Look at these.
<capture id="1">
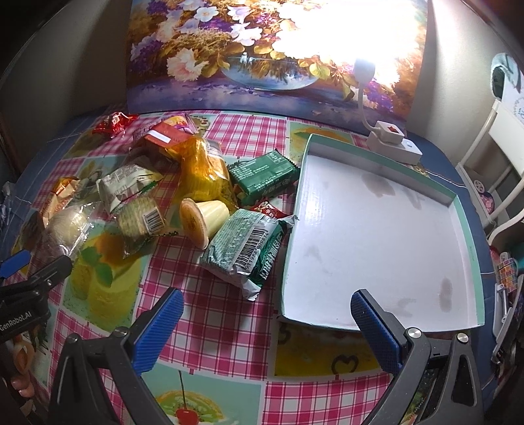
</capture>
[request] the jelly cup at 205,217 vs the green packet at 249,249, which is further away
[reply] the jelly cup
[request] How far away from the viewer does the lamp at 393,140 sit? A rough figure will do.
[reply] 11 inches
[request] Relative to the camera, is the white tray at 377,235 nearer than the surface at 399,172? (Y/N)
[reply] Y
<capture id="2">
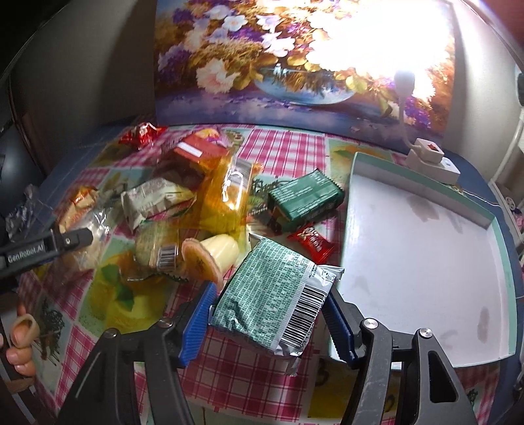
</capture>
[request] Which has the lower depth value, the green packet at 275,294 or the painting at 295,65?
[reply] the green packet
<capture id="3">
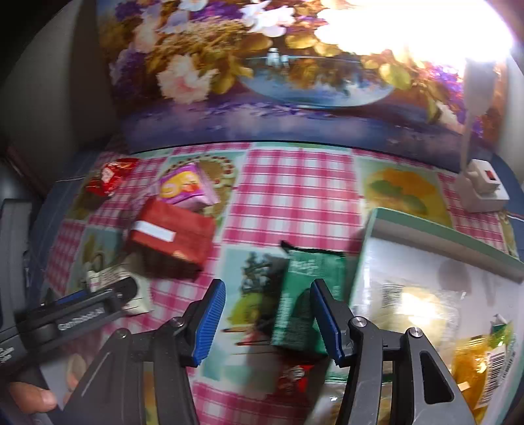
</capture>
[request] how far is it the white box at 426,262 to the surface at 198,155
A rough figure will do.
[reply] 11 inches
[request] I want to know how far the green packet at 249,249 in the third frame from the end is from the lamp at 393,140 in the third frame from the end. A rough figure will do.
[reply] 12 inches
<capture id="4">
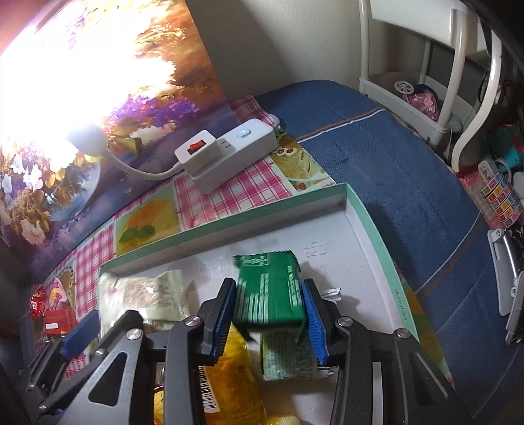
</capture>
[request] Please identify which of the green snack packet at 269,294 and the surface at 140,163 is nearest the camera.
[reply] the green snack packet at 269,294
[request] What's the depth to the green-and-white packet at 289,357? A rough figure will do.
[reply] 5 inches
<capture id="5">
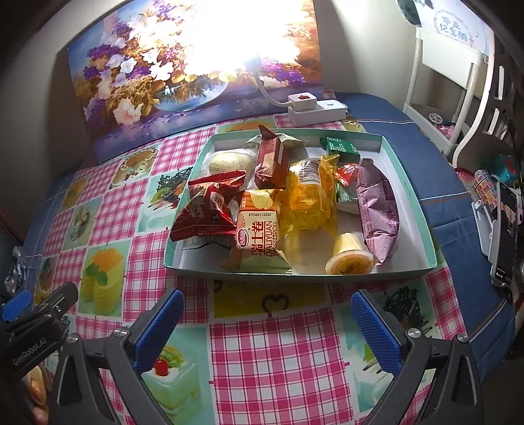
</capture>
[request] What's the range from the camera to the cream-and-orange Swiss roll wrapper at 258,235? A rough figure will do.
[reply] 7 inches
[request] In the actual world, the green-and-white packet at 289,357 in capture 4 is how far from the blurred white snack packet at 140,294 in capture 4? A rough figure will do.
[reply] 5 inches
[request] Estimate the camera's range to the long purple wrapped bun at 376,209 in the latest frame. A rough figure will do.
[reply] 6 inches
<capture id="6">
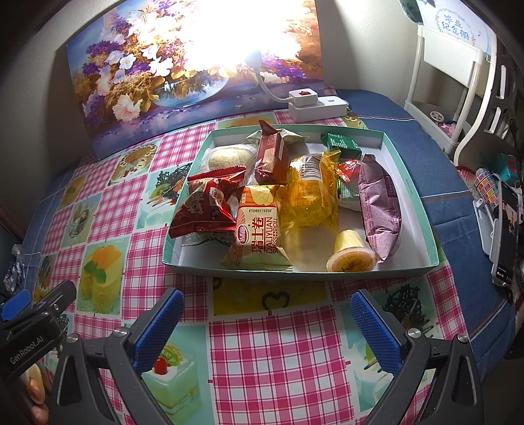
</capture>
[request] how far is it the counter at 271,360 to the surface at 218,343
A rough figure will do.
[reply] 2 inches
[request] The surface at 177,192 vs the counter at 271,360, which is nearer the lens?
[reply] the counter at 271,360
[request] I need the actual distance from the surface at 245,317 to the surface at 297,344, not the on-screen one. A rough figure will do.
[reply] 2 inches
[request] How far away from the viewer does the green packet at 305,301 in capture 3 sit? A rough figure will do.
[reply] 5 inches
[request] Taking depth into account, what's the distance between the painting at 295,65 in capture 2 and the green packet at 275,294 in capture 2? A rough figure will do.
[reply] 13 inches
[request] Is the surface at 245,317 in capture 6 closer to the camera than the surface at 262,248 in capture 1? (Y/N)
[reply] N
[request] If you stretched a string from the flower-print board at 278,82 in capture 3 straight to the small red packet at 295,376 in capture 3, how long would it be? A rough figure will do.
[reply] 11 inches
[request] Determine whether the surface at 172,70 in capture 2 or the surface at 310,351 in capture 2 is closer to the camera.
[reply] the surface at 310,351 in capture 2
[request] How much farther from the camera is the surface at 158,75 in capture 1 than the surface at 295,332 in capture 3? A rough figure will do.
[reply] 6 inches
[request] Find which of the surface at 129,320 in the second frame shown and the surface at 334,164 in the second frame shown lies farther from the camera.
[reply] the surface at 334,164 in the second frame shown
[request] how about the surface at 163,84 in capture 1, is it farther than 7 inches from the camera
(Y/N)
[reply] Y
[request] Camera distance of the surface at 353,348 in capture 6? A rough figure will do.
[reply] 6 inches
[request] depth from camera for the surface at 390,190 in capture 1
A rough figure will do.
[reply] 10 inches
